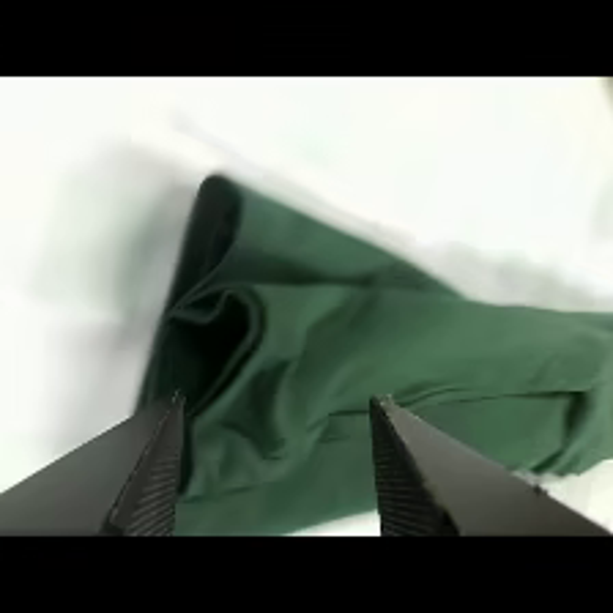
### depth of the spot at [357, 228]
Close to 0.310 metres.

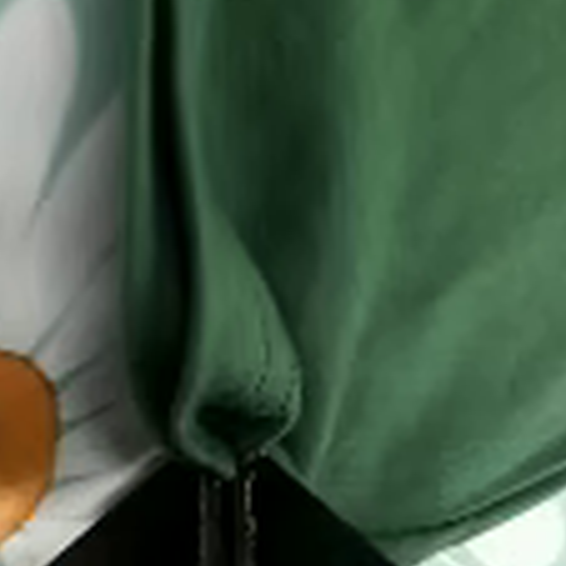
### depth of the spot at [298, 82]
Close to 0.140 metres.

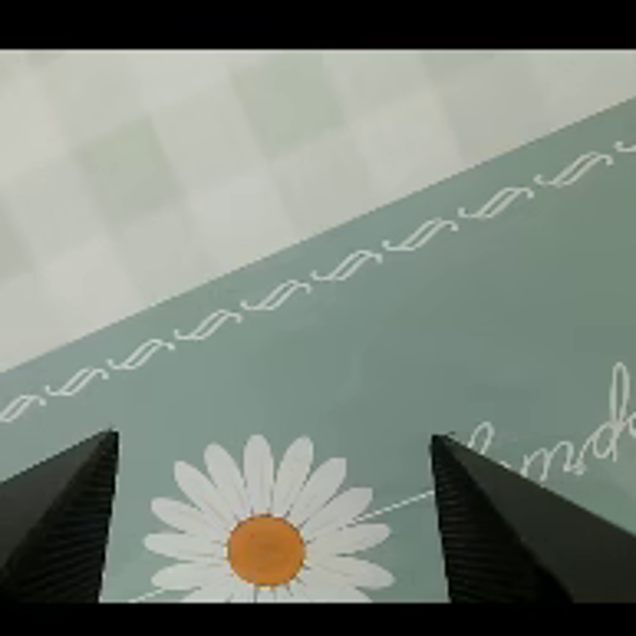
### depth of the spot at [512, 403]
Close to 0.369 metres.

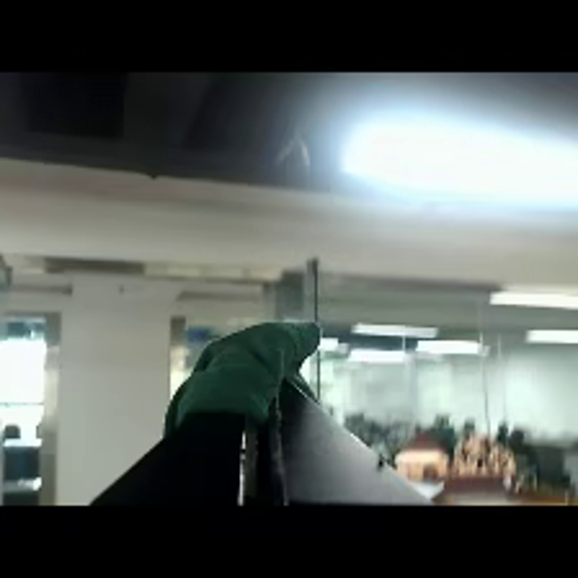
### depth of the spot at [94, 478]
Close to 2.594 metres.

